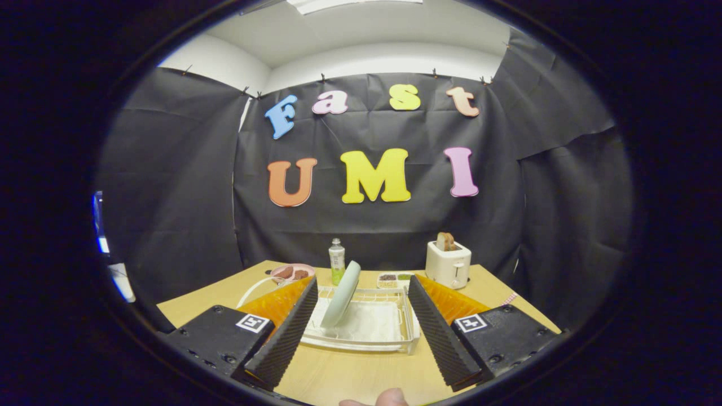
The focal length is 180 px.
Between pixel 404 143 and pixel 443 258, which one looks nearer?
pixel 443 258

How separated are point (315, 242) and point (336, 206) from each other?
26.1 centimetres

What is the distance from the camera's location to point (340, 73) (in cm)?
94.6

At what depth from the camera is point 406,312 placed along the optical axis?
15.64 inches

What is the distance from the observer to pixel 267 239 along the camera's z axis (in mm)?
980

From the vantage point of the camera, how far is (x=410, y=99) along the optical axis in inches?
35.14

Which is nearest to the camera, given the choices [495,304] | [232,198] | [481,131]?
[495,304]

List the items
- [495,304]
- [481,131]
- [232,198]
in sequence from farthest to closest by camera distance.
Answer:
[232,198] → [481,131] → [495,304]

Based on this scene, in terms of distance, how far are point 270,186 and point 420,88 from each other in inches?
46.92

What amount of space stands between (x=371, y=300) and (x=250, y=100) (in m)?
1.65

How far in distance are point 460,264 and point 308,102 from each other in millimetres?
1310

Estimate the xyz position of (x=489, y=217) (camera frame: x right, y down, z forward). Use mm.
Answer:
(677, 68, 828)

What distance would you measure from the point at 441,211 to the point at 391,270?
0.44 metres

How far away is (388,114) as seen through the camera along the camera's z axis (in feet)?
3.01

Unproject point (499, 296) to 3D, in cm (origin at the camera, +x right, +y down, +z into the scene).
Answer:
(46.2, 35.8, 41.8)

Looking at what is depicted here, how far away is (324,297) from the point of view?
53.5 cm

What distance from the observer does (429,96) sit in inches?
34.83

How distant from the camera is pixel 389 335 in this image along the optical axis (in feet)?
1.07

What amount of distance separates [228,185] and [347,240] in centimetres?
86.0

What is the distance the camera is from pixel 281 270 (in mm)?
723

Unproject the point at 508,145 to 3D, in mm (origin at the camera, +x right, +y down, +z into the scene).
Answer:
(839, -420, 756)

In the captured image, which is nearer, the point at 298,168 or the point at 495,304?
the point at 495,304

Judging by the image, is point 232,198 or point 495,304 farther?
point 232,198
